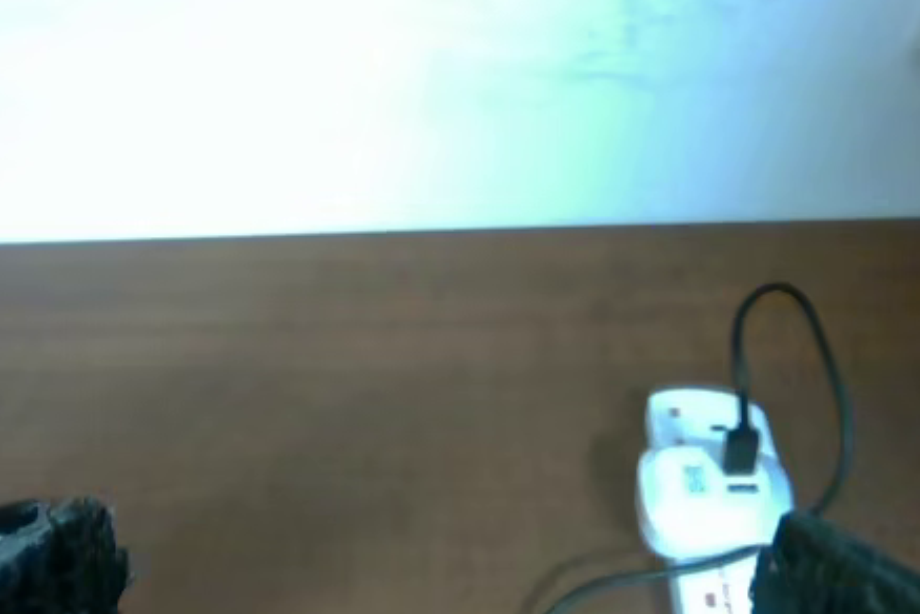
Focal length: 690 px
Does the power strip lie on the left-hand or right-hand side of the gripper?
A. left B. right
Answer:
B.
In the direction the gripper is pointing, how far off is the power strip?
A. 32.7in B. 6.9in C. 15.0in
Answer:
B.
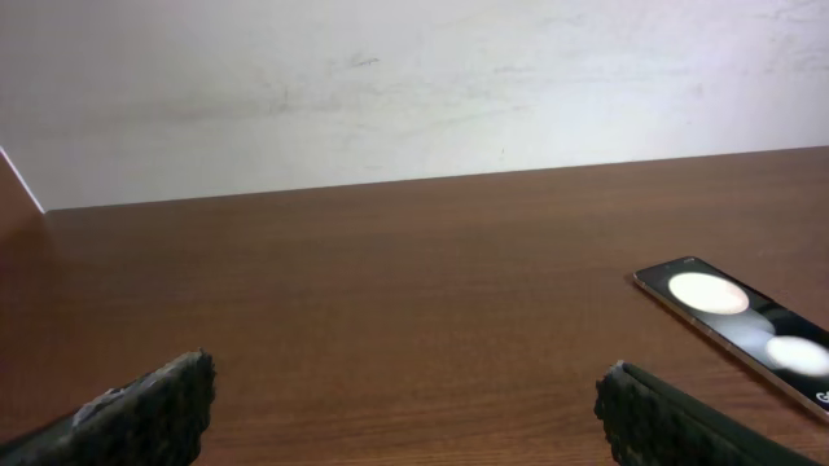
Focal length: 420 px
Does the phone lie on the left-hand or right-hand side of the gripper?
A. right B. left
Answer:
A.
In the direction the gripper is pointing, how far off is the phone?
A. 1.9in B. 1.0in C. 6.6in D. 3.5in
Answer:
C.
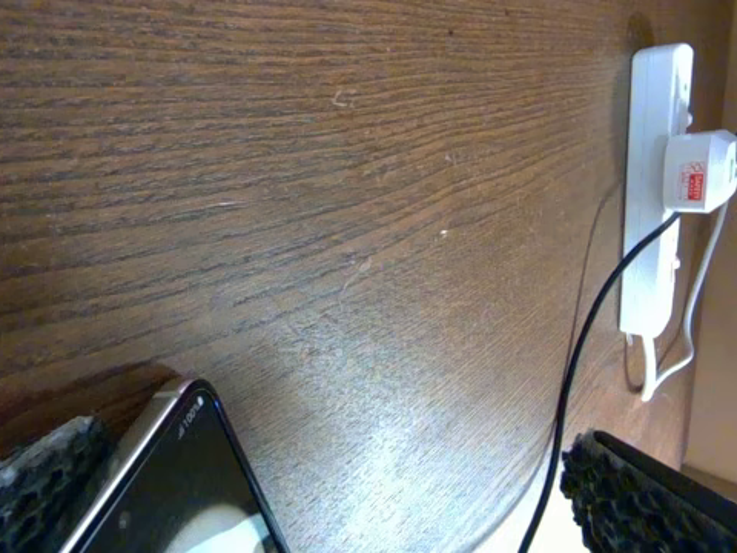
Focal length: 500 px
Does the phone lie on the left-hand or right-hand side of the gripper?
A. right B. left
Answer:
B.
